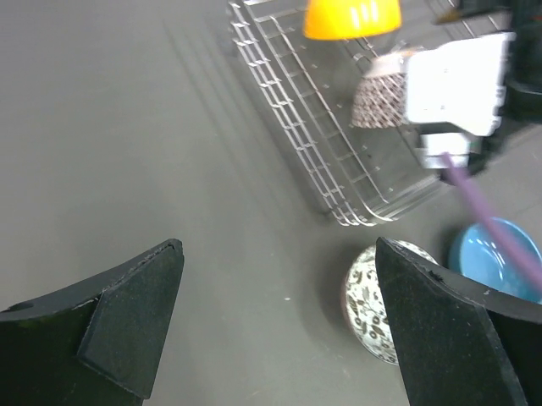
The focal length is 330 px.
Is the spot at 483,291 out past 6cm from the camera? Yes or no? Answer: Yes
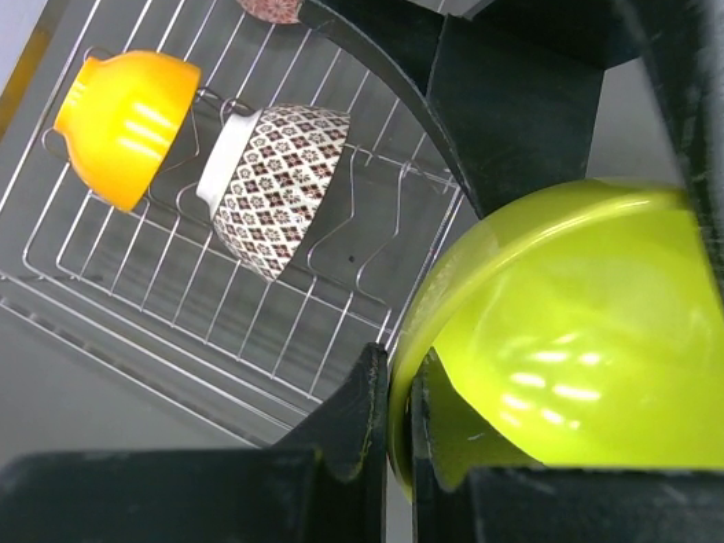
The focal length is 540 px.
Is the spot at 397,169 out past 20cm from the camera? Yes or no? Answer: Yes
